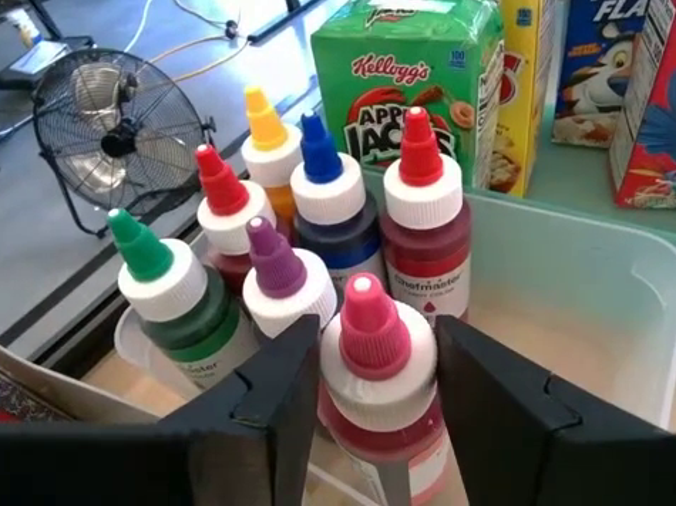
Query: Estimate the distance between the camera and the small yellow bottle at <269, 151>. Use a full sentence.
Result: In camera coordinates, the small yellow bottle at <269, 151> has a depth of 0.188 m.
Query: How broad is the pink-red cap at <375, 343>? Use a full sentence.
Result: The true width of the pink-red cap at <375, 343> is 0.013 m.
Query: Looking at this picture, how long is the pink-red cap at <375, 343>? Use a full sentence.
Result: Based on the photo, the length of the pink-red cap at <375, 343> is estimated at 0.022 m.
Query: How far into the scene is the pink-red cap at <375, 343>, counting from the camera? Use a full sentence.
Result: In camera coordinates, the pink-red cap at <375, 343> has a depth of 0.090 m.
